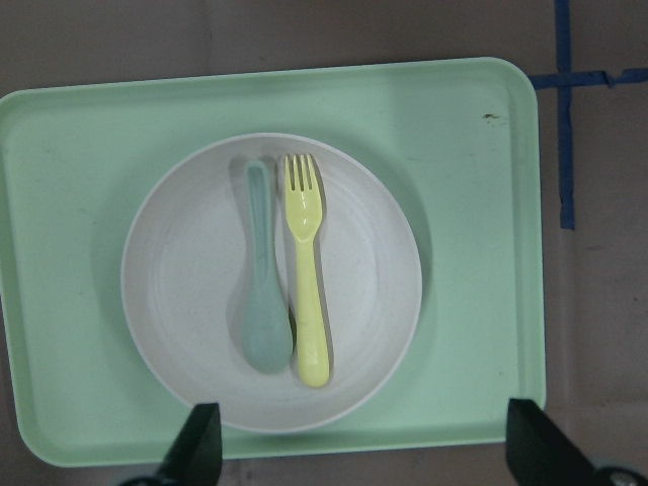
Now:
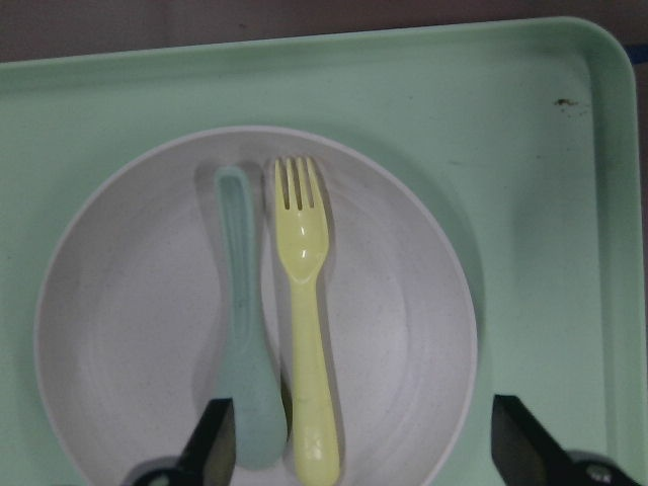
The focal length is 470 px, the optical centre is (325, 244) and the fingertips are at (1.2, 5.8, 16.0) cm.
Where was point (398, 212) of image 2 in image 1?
[370, 193]
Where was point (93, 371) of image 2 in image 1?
[158, 302]
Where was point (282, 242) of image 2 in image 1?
[290, 213]
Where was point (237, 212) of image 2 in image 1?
[259, 191]
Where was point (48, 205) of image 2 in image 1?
[122, 186]
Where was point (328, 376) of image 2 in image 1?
[321, 307]
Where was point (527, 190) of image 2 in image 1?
[462, 179]
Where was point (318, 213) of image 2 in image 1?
[314, 193]
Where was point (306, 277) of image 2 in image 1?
[306, 238]
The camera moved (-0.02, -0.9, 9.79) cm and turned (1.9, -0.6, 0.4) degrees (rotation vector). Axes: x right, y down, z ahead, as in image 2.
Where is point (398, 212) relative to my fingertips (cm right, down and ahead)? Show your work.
In image 1: (370, 193)
Lens distortion: small
Corrected for the turn = (370, 193) rotated by (-1.9, 0.6, -0.4) degrees = (375, 208)
Parallax in x = 375 − 398 = -23 px
Pixels from centre = 375 − 325 = 50 px
Depth = (focal length × move right − pixels from centre × move ahead) ÷ parallax = (470 × (-0.02) − 50 × 9.79) ÷ (-23) = (-9.4 − 489.5) ÷ (-23) = -498.9 ÷ (-23) = 21.7 cm
Right of the camera = (x − centre x) × depth ÷ focal length = (398 − 325) × 21.7 ÷ 470 = 3.4 cm
Down from the camera = (y − centre y) × depth ÷ focal length = (212 − 244) × 21.7 ÷ 470 = -1.5 cm
Offset = (right, down, depth) − fingertips = (3.4, -1.5, 21.7) − (1.2, 5.8, 16.0) = (2.2, -7.3, 5.7) cm
Is that point where the fingertips would close? no
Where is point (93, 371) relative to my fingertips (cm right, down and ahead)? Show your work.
In image 1: (158, 302)
Lens distortion: small
Corrected for the turn = (158, 302) rotated by (-1.9, 0.6, -0.4) degrees = (163, 319)
Parallax in x = 163 − 93 = 70 px
Pixels from centre = 163 − 325 = -162 px
Depth = (focal length × move right − pixels from centre × move ahead) ÷ parallax = (470 × (-0.02) − (-162) × 9.79) ÷ 70 = (-9.4 − (-1585.98)) ÷ 70 = 1576.58 ÷ 70 = 22.5 cm
Right of the camera = (x − centre x) × depth ÷ focal length = (93 − 325) × 22.5 ÷ 470 = -11.1 cm
Down from the camera = (y − centre y) × depth ÷ focal length = (371 − 244) × 22.5 ÷ 470 = 6.1 cm
Offset = (right, down, depth) − fingertips = (-11.1, 6.1, 22.5) − (1.2, 5.8, 16.0) = (-12.3, 0.3, 6.5) cm
Is that point where the fingertips would close? no
